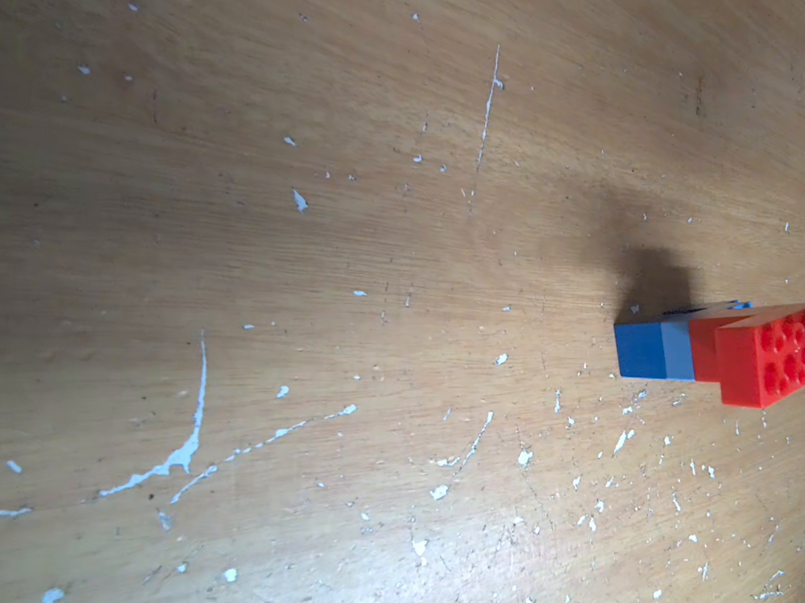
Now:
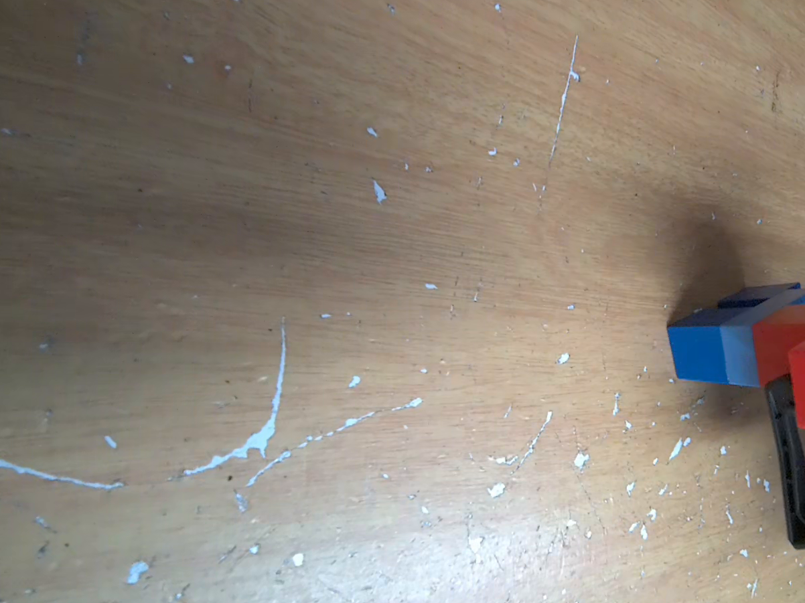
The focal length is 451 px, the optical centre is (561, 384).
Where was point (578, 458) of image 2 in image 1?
[522, 456]
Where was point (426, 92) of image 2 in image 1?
[346, 101]
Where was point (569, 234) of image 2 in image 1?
[501, 238]
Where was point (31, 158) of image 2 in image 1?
out of view
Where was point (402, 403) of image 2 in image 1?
[336, 410]
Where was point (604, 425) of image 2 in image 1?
[546, 422]
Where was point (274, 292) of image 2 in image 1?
[191, 305]
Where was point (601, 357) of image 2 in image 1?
[539, 355]
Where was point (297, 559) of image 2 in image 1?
[230, 574]
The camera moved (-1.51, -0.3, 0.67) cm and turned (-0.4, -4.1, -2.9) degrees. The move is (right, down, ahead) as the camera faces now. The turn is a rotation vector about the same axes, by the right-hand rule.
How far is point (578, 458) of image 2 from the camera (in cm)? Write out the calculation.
In image 1: (522, 456)
Lens distortion: small
With the camera's turn undone = (522, 456) rotated by (0.4, 4.1, 2.9) degrees = (551, 451)
Shift in x = 551 - 578 = -27 px
Pixels from centre = 551 - 561 = -10 px
Depth = (focal length * move right - pixels from centre * move ahead) / shift = (451 * (-1.51) - (-10) * 0.67) / (-27) = (-681.01 - (-6.7)) / (-27) = -674.31 / (-27) = 25.0 cm
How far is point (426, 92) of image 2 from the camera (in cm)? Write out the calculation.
In image 1: (346, 101)
Lens distortion: small, but non-square pixels can throw off triangulation
Estimated depth: about 18.7 cm
